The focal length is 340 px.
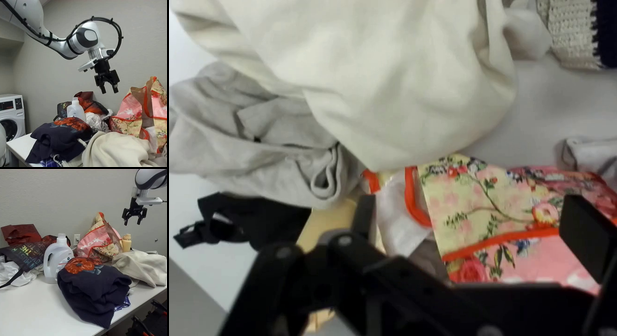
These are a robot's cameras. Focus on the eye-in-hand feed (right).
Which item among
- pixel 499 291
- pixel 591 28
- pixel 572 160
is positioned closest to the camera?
pixel 499 291

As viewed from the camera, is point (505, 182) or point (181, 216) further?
point (181, 216)

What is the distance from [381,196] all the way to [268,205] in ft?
0.682

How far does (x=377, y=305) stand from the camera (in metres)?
0.096

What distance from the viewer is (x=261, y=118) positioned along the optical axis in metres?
0.436

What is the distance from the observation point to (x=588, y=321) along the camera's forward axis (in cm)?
7.2

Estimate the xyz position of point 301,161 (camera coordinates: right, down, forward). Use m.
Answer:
(-0.117, -0.008, 0.442)

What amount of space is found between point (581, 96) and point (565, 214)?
424 mm

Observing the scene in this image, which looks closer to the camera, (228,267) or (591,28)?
(591,28)

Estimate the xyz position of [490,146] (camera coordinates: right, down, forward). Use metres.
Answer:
(0.163, -0.036, 0.564)

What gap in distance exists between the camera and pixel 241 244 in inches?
31.23

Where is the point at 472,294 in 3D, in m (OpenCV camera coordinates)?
(0.022, 0.034, 0.092)

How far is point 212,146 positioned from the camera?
45.3cm

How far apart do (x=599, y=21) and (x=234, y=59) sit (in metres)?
0.430

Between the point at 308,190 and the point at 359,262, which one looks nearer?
the point at 359,262

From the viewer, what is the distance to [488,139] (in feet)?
1.830

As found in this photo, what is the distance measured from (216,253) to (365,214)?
820mm

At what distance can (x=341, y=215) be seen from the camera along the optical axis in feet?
1.642

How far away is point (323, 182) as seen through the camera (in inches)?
17.76

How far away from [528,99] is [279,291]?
504 mm

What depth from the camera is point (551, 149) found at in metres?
0.552

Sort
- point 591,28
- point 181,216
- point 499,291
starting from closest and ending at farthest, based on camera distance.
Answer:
point 499,291 → point 591,28 → point 181,216

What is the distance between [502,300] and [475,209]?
1.066ft
